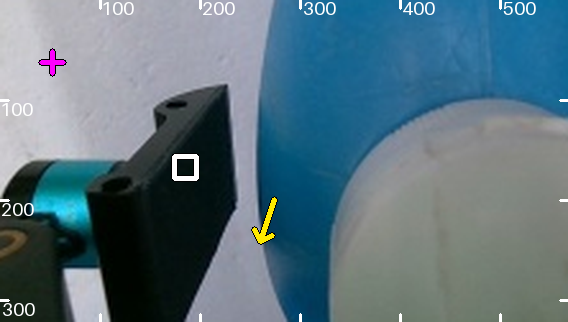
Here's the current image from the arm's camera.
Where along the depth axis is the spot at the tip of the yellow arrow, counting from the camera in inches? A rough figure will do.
10 inches
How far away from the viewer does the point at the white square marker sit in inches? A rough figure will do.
4 inches
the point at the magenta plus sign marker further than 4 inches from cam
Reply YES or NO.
YES
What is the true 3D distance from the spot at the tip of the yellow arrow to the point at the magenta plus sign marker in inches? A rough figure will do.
4 inches
